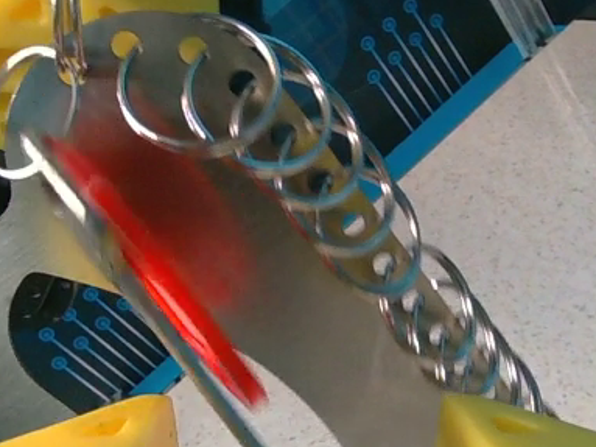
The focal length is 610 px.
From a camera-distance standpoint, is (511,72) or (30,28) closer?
(30,28)

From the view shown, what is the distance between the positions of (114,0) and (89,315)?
72.8 cm

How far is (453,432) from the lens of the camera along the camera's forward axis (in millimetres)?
86

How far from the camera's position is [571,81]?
66.4cm

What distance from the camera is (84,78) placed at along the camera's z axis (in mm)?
80

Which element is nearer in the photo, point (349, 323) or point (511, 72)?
point (349, 323)

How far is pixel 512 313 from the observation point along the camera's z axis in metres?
0.50

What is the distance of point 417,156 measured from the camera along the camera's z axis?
2.531 feet

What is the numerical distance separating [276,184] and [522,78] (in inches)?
28.61

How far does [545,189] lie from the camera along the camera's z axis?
573 mm

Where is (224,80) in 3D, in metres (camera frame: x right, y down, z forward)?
(-0.010, -0.019, 0.080)

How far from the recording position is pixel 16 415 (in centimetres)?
10.7

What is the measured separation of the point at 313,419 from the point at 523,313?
0.21 meters

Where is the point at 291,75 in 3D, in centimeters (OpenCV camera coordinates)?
(-0.1, -1.9, 7.9)

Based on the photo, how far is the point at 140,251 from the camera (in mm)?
82

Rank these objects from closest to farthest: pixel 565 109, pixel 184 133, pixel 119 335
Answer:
pixel 184 133 → pixel 565 109 → pixel 119 335

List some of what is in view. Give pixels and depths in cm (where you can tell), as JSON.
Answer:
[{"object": "silvery metal keyring", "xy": [220, 145]}, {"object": "red-headed key", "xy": [162, 271], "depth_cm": 8.3}]
